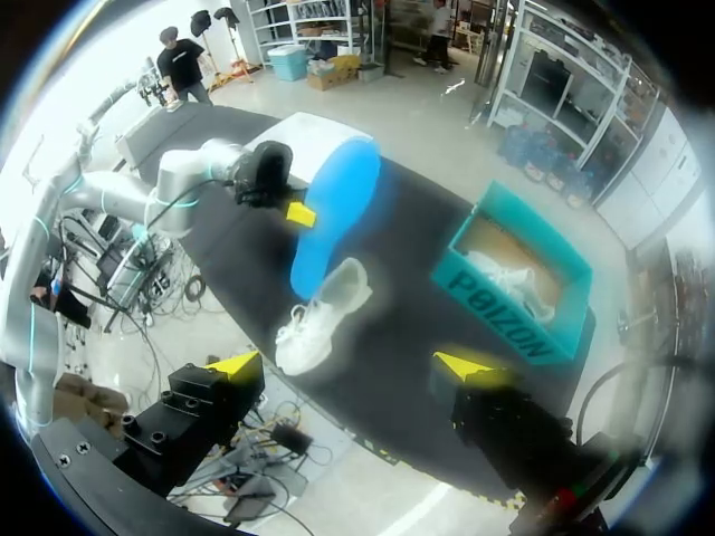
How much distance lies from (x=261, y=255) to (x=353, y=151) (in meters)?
0.46

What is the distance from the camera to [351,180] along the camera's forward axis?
26.8cm

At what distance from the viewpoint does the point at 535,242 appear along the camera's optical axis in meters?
0.53

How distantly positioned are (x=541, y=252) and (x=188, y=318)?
6.335ft

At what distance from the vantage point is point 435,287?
0.56 meters

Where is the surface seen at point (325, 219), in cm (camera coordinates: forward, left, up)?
(30.8, 3.3, 6.8)

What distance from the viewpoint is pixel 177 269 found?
4.939 ft

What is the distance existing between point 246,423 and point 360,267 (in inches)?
43.99

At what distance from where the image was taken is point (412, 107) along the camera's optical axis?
222.2 centimetres

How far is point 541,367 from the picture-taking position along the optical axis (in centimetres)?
44.7

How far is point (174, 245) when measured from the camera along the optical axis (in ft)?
5.23

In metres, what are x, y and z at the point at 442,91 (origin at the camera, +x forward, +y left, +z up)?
(2.440, -1.319, 2.554)

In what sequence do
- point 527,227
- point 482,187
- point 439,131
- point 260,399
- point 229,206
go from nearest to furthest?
1. point 527,227
2. point 229,206
3. point 260,399
4. point 482,187
5. point 439,131

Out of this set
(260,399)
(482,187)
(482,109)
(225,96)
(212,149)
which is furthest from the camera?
(225,96)

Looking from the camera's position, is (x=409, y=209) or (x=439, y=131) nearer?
(x=409, y=209)

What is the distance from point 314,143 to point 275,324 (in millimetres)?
554

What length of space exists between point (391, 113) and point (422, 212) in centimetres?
219.8

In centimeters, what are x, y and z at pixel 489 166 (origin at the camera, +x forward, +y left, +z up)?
(179.2, -132.1, 98.1)

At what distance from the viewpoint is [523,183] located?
1.71 meters

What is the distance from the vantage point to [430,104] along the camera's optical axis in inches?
89.00

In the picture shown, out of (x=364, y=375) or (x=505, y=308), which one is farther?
(x=364, y=375)

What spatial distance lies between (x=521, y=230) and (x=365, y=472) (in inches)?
50.81

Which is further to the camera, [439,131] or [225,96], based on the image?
[225,96]
